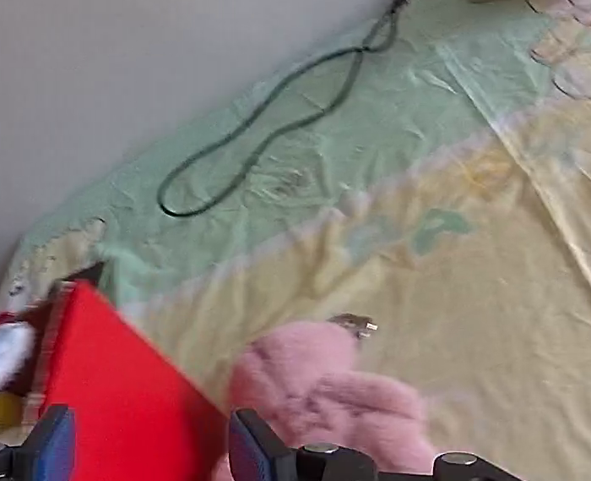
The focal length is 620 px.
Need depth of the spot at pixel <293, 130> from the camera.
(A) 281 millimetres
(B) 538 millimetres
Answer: (B)
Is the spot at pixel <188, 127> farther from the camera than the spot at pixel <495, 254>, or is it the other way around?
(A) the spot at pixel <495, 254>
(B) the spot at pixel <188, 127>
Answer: (B)
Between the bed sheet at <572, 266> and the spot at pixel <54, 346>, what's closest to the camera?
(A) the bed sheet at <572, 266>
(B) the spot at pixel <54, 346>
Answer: (B)
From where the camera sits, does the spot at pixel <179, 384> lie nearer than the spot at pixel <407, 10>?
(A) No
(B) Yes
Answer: (B)
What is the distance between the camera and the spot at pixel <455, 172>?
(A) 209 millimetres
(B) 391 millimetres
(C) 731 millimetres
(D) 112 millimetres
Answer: (B)
